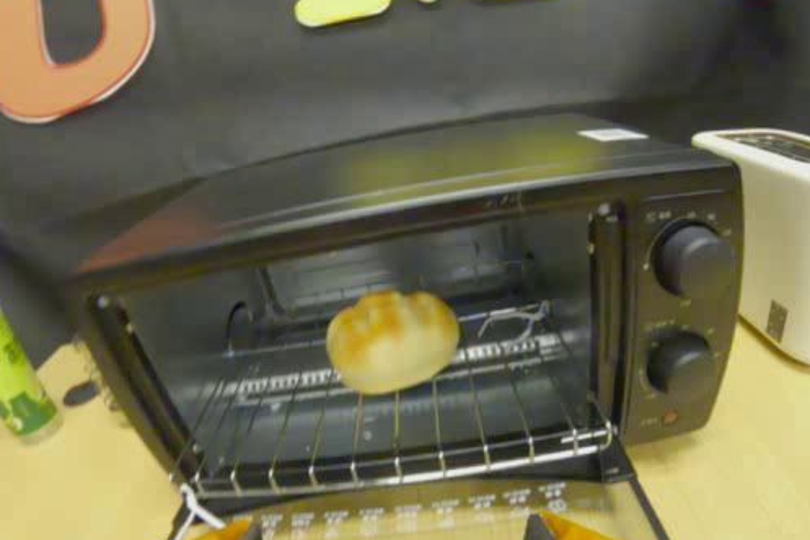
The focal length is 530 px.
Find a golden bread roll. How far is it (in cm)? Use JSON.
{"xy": [396, 330], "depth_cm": 26.8}
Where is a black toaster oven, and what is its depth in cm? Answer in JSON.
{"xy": [598, 208], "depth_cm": 20.6}
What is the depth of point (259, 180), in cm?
33.2
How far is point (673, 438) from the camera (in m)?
0.303
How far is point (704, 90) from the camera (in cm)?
53.3
